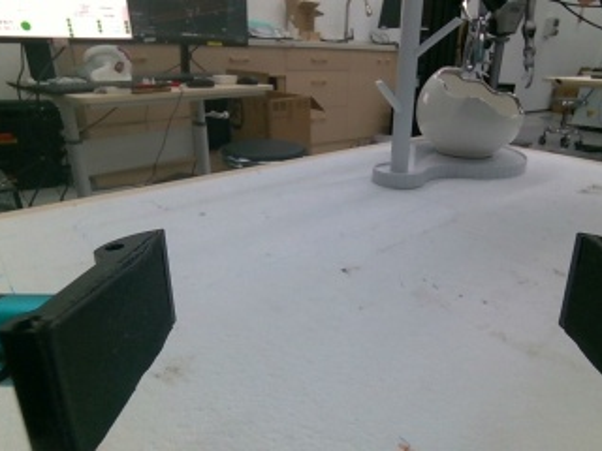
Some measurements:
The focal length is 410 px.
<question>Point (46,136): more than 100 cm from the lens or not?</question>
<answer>Yes.</answer>
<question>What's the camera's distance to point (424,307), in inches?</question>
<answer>9.2</answer>
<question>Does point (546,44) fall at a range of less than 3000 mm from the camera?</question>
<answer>No.</answer>
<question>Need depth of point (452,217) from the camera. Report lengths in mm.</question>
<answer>366</answer>
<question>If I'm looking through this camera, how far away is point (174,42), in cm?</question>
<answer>174.5</answer>
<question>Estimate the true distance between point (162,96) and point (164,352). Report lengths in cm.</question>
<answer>139.1</answer>
